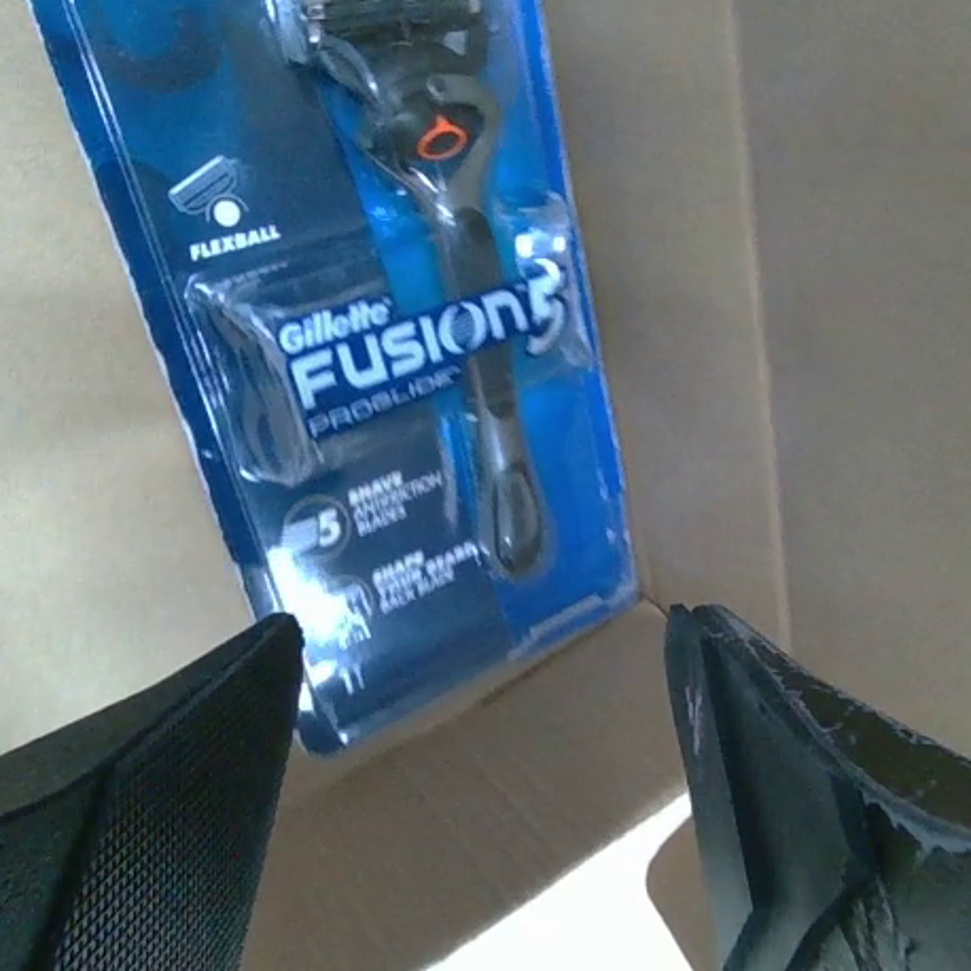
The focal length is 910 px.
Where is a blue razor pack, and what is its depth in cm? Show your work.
Position in the image: (312, 107)
Opposite edges: (161, 357), (569, 209)
Size in the image = √((569 - 161)² + (357 - 209)²) = 434 px
Real size ≈ 9.7 cm
Distance from the camera = focal length · real size / size in the image = 910 · 9.7 / 434 = 20.3 cm
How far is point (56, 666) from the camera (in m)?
0.190
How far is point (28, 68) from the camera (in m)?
0.161
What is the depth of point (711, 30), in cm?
19.4
